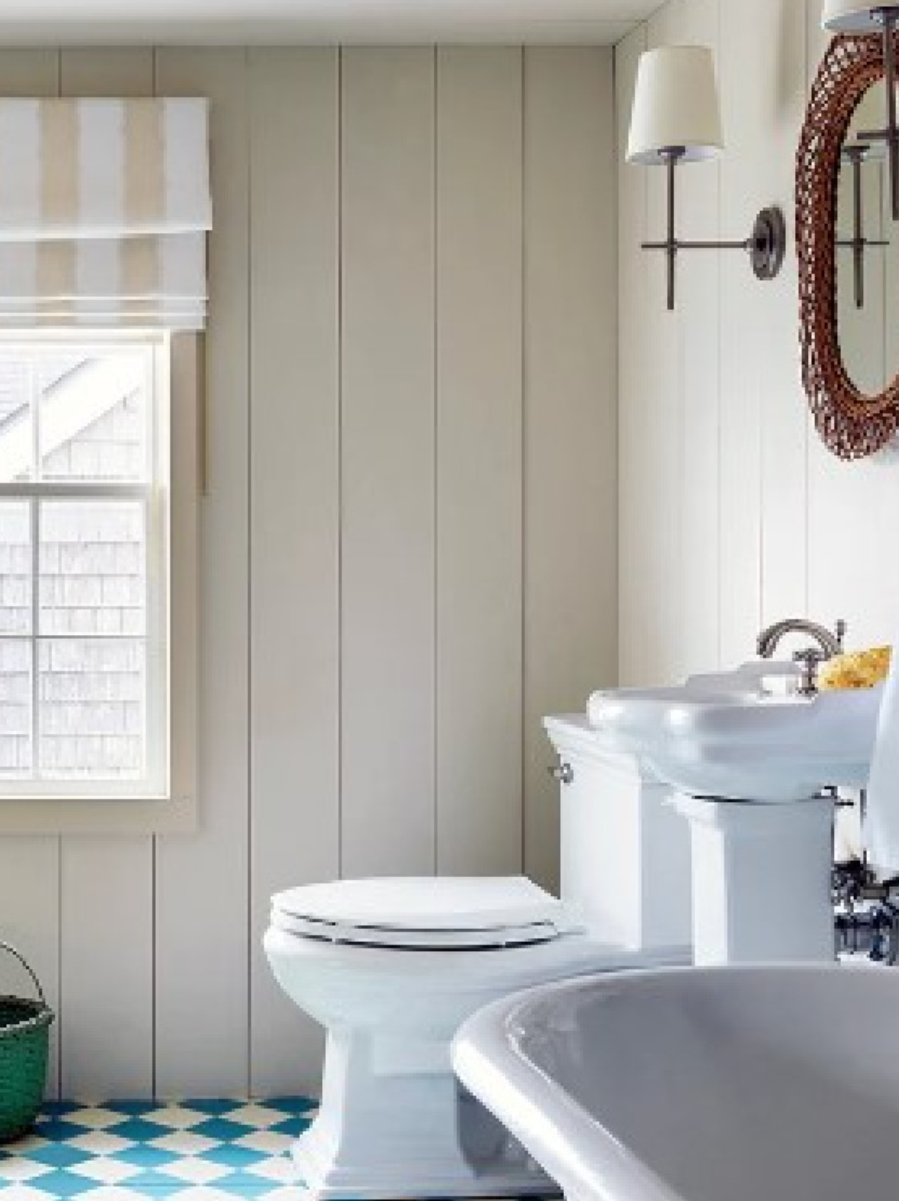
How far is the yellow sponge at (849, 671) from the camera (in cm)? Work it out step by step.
Endpoints: (816, 676), (889, 666)
Actual span ≈ 10.4 cm
Span in pixels = √((889 - 816)² + (676 - 666)²) = 74 px
Focal length ≈ 2130 px
Depth = focal length × actual span / span in pixels = 2130 × 10.4 / 74 = 299.4 cm
